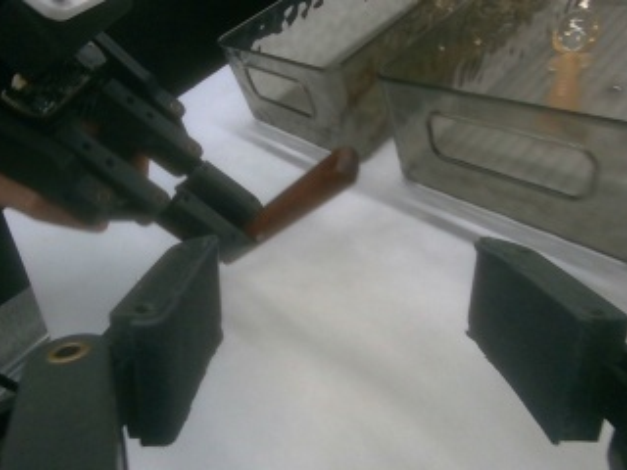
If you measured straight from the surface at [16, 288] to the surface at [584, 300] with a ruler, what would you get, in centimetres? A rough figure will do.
161 centimetres.
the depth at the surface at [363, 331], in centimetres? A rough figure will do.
22 centimetres.
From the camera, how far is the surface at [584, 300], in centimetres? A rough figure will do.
7 centimetres.
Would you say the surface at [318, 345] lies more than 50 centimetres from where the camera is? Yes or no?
No.
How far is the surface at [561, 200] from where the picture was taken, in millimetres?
200 millimetres.
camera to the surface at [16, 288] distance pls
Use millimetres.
1332 millimetres.
